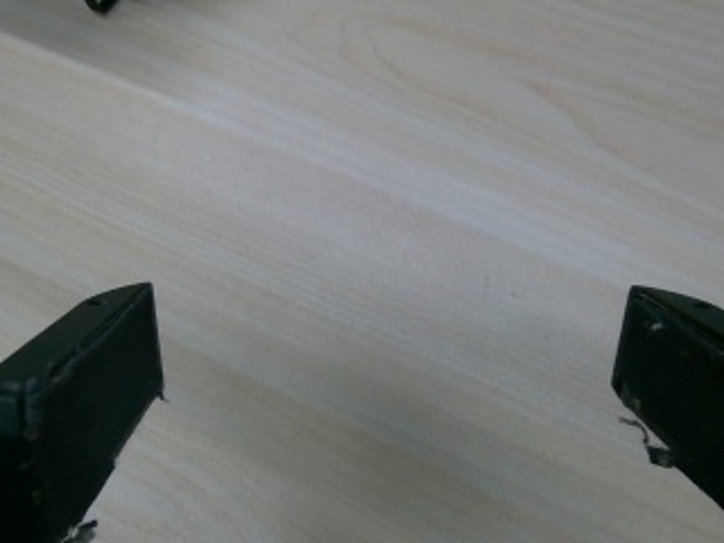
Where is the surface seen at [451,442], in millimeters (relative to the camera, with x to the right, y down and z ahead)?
(28, 54, 156)

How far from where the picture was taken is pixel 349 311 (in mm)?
169

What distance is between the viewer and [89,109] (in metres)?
0.194

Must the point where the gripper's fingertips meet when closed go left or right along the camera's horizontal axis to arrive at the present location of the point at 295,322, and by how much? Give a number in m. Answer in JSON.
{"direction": "left", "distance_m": 0.027}

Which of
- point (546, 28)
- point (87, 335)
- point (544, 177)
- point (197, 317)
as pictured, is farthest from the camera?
point (546, 28)

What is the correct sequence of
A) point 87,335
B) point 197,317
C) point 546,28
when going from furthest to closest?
point 546,28 → point 197,317 → point 87,335

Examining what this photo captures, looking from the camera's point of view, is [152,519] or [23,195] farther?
[23,195]

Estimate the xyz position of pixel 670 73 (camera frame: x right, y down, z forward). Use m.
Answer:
(0.125, -0.081, 0.204)

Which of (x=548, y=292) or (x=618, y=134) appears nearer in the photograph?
(x=548, y=292)

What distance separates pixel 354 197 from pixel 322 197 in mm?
12

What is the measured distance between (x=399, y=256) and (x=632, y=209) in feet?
0.288

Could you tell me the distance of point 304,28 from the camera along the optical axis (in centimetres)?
20.9

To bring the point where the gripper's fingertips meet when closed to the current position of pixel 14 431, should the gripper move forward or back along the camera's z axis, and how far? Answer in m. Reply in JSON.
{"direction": "back", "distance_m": 0.056}

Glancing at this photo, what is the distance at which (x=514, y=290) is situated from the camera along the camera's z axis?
6.78 inches

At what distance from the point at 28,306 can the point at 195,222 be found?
0.065m

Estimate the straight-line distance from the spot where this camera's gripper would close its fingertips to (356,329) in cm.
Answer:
5.6

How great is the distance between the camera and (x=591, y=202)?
18.4 centimetres

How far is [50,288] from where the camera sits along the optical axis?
0.169 metres

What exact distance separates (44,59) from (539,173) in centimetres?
20.9

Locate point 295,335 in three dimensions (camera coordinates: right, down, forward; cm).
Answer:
(-2.3, 2.2, 16.5)

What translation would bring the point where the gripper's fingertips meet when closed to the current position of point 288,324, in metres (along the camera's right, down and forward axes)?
(-0.029, 0.012, 0.054)

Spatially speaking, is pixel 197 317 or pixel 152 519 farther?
pixel 197 317

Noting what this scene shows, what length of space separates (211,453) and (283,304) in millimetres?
53

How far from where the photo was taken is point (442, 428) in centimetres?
15.7

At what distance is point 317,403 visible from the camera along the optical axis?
0.519 ft

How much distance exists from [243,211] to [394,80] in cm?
8.2

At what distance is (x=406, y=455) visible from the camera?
0.505ft
